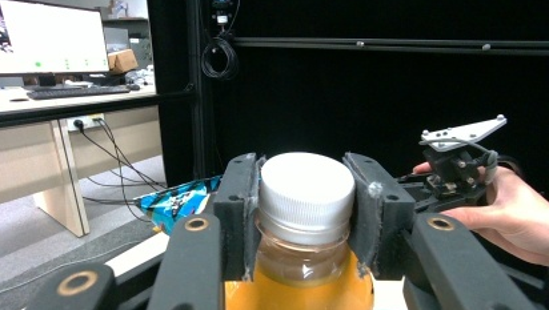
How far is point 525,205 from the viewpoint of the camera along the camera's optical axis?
25.5 cm

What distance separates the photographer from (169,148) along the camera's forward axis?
1.45 metres

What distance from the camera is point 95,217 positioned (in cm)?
171.5

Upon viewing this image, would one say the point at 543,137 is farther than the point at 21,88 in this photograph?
No

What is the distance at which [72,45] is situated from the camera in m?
1.59

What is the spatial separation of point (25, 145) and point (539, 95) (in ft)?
6.20

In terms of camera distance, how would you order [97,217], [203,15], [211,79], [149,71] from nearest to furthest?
[203,15]
[211,79]
[97,217]
[149,71]

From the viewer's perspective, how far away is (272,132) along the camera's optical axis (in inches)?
51.96

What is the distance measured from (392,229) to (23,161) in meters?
1.64

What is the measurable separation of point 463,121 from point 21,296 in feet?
5.93

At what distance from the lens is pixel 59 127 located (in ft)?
4.37

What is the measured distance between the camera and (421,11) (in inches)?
35.64

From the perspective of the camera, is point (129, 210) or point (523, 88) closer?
point (523, 88)

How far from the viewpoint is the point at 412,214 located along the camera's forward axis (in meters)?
0.07

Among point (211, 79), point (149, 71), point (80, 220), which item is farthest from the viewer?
point (149, 71)

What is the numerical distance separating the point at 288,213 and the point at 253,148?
134.0cm

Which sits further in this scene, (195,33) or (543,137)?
(195,33)

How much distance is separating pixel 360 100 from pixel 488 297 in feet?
3.59

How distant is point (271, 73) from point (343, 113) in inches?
14.01

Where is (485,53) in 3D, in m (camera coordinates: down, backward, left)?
(-0.294, -0.827, -0.613)

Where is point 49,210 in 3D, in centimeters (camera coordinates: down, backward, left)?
(32.5, -167.6, 130.1)

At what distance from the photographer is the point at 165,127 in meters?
1.39

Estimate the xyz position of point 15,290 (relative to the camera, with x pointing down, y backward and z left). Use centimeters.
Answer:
(57.1, -121.8, 108.6)
